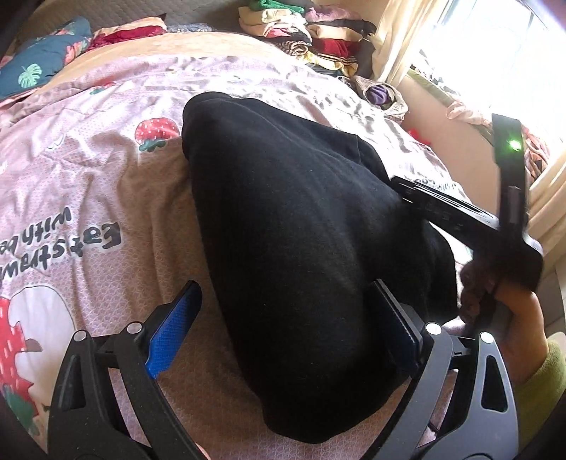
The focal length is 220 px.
Please tell me the depth of the spot at (x=242, y=341) as seen from the camera. [centimetres] Round it. Digits only.

9

In this image, which is closer: the spot at (x=258, y=387) or the spot at (x=139, y=152)?

spot at (x=258, y=387)

Along the viewing direction, how far away is the spot at (x=229, y=139)? [centimetres] Round it. Digits only.

13

For the log: distance between the spot at (x=139, y=152) and the spot at (x=242, y=269)? [centimetres] Round it. Digits only.

17

Distance, the spot at (x=229, y=139) to the spot at (x=134, y=256)? [centimetres] Round it. Digits only.

10

If you stretched a string from the spot at (x=439, y=296) straight to the spot at (x=242, y=341), how long would it be? [centimetres] Round it. Digits only.

13

Work out how far the spot at (x=134, y=256) is from the camera's viewpoint. [centimetres] Round it. Digits only.

12

